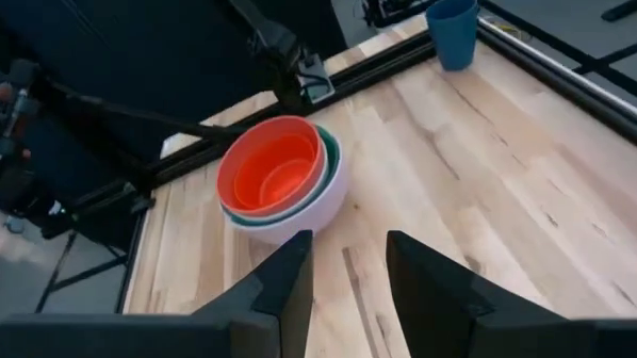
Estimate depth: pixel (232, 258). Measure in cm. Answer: 51.9 centimetres.
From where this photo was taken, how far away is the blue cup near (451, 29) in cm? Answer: 54.8 centimetres.
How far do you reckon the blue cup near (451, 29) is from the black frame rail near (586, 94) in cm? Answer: 21.3 centimetres.
